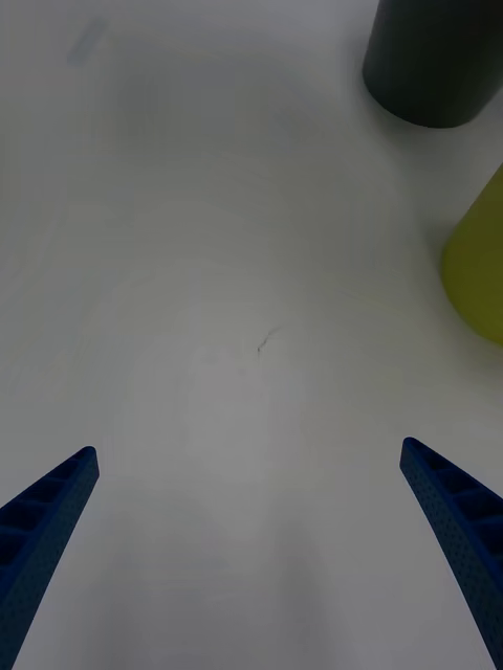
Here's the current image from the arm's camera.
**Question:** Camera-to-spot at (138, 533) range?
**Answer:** 28.7cm.

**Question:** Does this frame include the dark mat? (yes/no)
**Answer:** No.

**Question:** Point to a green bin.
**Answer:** (482, 262)

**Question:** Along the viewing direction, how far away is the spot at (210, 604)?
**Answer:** 27.7cm.

